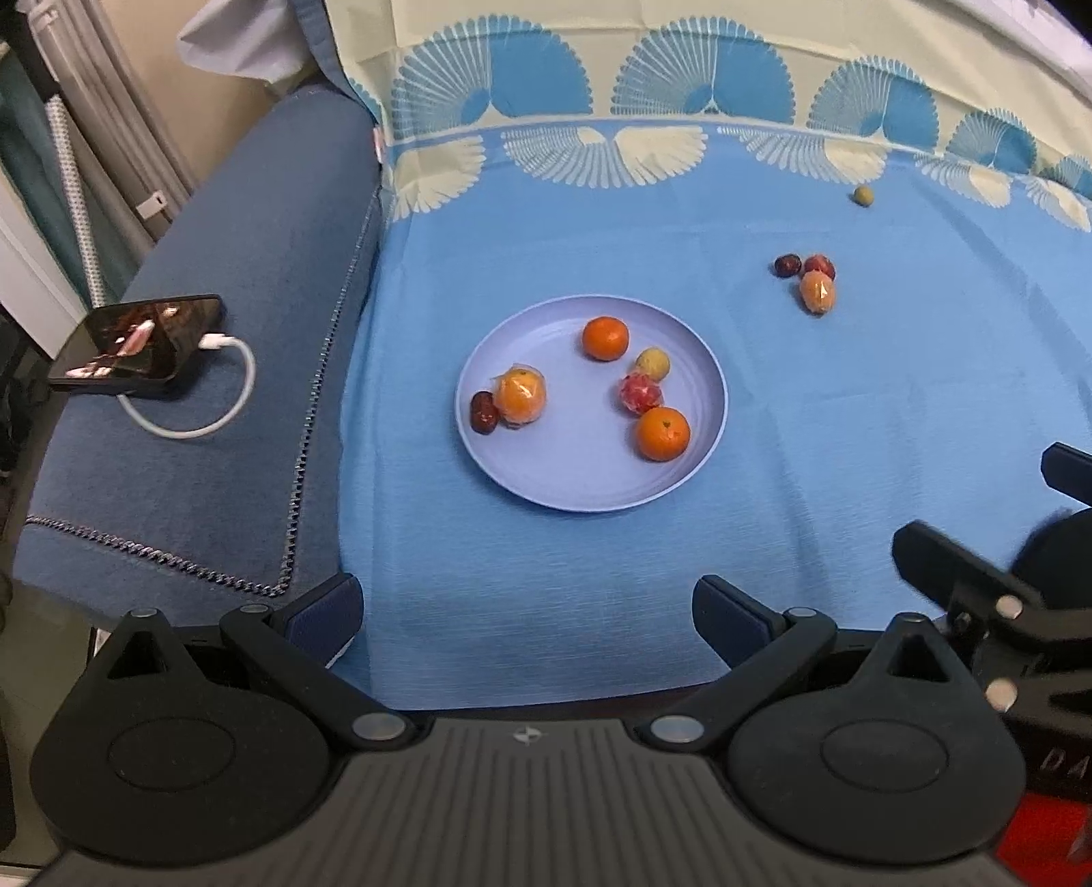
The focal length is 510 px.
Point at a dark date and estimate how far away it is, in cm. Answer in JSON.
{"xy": [483, 413], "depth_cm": 36.7}
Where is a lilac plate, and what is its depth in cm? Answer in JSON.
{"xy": [581, 478], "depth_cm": 35.3}
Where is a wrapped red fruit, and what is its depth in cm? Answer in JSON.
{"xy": [640, 394], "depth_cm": 35.5}
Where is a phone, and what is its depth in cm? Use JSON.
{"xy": [137, 345], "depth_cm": 25.2}
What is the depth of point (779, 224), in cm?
47.2
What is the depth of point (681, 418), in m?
0.340
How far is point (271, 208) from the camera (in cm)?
37.1
